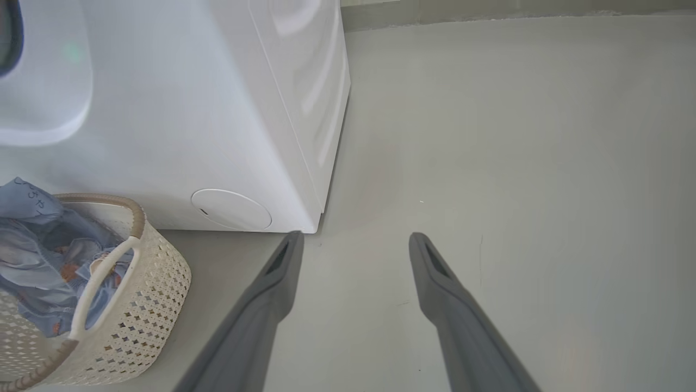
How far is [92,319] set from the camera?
0.252 m

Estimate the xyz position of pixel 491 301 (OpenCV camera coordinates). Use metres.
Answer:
(0.171, 0.128, 0.319)

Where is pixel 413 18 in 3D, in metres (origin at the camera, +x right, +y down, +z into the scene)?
(0.181, -0.493, 0.740)

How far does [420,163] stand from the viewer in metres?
0.464

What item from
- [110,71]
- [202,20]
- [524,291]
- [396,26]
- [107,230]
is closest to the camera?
[202,20]

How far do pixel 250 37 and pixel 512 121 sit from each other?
1.557ft

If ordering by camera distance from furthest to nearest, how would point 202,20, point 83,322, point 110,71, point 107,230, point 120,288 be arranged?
point 107,230
point 120,288
point 83,322
point 110,71
point 202,20

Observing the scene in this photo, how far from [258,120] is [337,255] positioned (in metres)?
0.226

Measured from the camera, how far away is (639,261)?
0.316 m

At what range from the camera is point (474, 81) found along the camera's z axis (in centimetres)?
57.5

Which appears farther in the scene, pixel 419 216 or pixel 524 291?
pixel 419 216

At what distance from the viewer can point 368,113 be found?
1.855 ft

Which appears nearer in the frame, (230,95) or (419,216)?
(230,95)

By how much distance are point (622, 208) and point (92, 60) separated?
61.2 centimetres

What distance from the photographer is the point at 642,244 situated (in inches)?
12.86

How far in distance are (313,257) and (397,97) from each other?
15.47 inches

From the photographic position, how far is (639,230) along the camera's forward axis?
0.338 metres

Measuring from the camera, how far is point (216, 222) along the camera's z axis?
390mm

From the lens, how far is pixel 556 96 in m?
0.511

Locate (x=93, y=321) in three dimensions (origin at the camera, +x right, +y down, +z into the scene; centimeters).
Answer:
(-25.8, 12.8, 25.6)

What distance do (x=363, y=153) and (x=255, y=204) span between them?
233mm

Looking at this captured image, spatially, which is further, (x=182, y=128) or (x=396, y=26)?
(x=396, y=26)

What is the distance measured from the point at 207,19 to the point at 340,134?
15.05 inches
